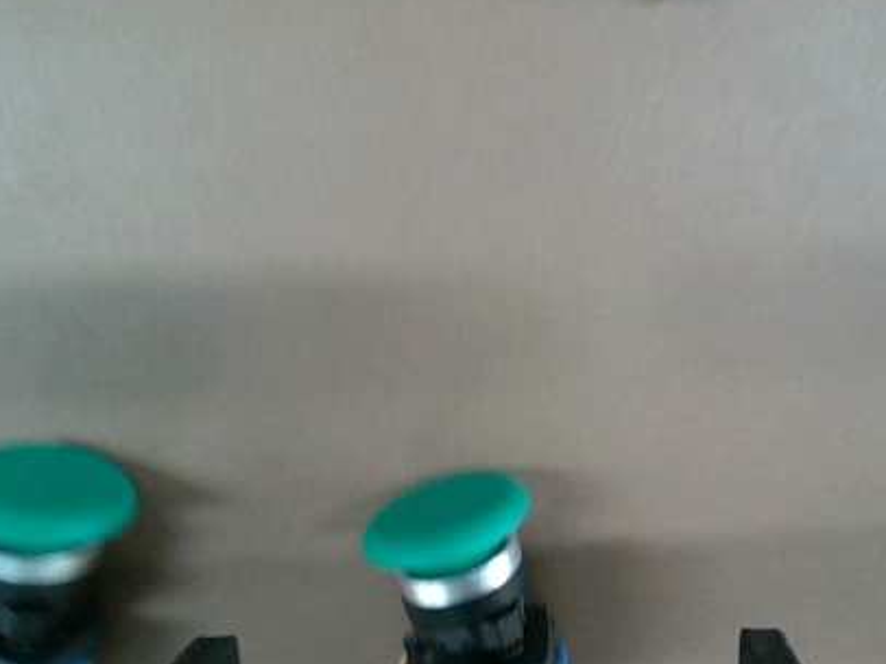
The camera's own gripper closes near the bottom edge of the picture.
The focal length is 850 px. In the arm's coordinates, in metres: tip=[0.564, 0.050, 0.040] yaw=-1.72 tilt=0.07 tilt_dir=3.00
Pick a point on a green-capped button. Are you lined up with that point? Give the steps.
Green-capped button: at (33, 499)
Where the gripper would land: (501, 596)
Error right in the picture ≈ -0.103 m
Error up in the picture ≈ 0.024 m
Picture right, in the arm's axes = (cos(yaw), sin(yaw)) = (cos(-1.72), sin(-1.72)) = (-0.149, -0.989)
Picture up, in the arm's axes = (-sin(yaw), cos(yaw)) = (0.989, -0.149)
Move = error right · picture right + error up · picture up = -0.103 · (-0.149, -0.989) + 0.024 · (0.989, -0.149) = (0.039, 0.098) m
New position = tip + move = (0.564, 0.050) + (0.039, 0.098) = (0.603, 0.148) m
Length of the move = √(0.039² + 0.098²) = 0.105 m
Lined up (within 0.02 m)? 0.105 ≥ 0.02, so no
